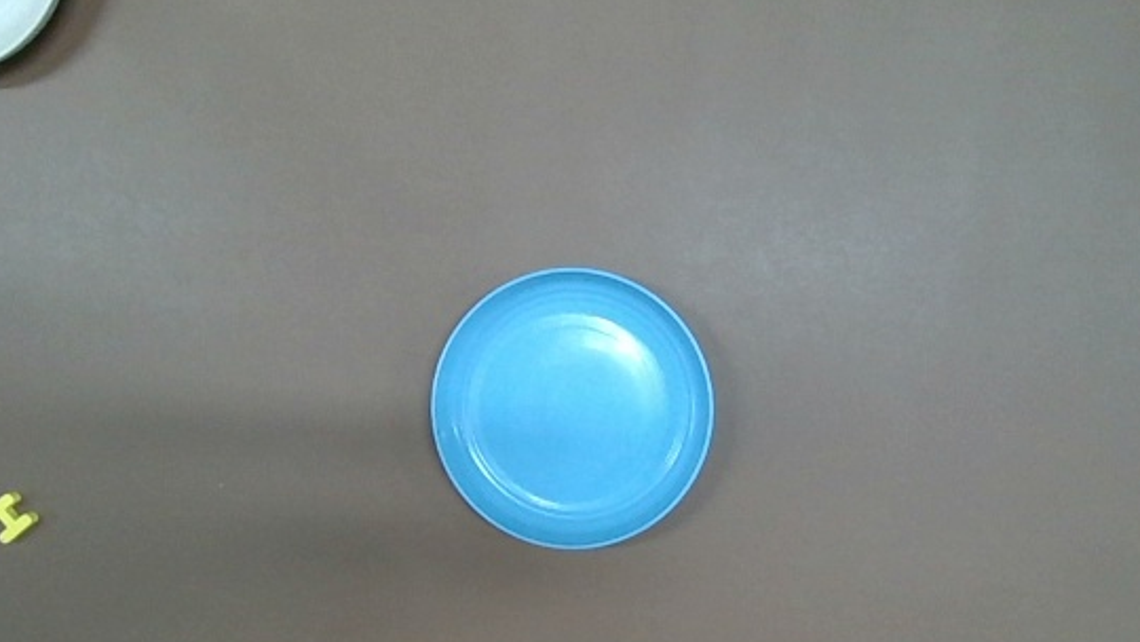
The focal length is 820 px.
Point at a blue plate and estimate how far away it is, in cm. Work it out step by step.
Location: (571, 385)
Endpoints: (431, 408), (712, 408)
Apparent size = 712 - 431 = 281 px
Real size ≈ 19.7 cm
Depth = focal length × real size / apparent size = 820 × 19.7 / 281 = 57.5 cm
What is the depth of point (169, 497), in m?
0.619
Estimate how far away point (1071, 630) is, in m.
0.600
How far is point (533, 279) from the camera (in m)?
0.560
